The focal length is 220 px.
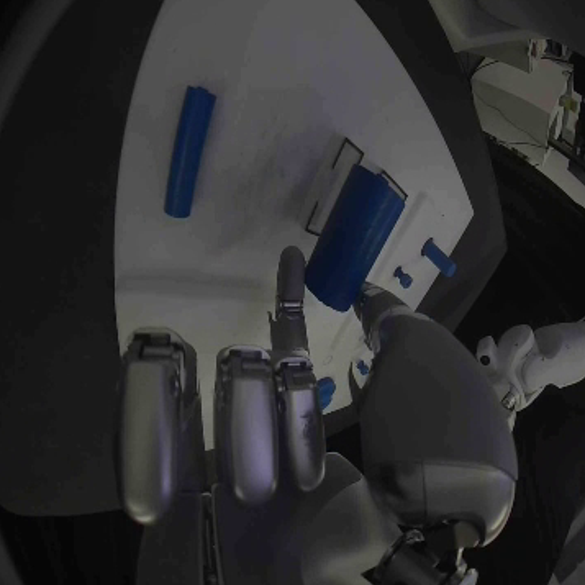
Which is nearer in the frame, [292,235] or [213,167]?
[213,167]

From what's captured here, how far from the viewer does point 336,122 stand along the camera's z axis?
12.5 centimetres

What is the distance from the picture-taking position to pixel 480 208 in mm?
263

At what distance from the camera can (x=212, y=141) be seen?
105mm

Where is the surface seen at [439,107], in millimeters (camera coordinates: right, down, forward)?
(123, -138, 143)

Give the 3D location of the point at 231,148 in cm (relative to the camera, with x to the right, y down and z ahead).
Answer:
(-3.4, -6.4, 11.2)

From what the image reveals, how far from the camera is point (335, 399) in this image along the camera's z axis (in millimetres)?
365

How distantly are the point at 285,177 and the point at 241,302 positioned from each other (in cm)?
7.3

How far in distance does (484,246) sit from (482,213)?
119 mm

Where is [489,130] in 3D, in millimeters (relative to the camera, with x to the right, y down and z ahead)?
(1260, -949, 960)

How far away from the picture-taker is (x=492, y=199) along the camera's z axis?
0.873ft

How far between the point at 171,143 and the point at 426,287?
0.340 metres

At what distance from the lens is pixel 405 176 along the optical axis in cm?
16.9

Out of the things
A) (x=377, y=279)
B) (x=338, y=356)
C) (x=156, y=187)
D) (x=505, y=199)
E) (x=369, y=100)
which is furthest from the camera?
(x=505, y=199)

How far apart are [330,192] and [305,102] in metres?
0.049

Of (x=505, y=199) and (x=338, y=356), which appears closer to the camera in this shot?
(x=338, y=356)

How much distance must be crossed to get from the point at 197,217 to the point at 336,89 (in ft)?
0.337

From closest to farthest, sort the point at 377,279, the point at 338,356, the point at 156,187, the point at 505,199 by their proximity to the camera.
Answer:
the point at 156,187
the point at 377,279
the point at 338,356
the point at 505,199

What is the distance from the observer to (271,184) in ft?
0.434

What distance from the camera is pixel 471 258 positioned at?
13.38 inches

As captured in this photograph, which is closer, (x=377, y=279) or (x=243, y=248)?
(x=243, y=248)

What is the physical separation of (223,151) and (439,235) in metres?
0.252

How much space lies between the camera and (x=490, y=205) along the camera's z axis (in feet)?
0.900
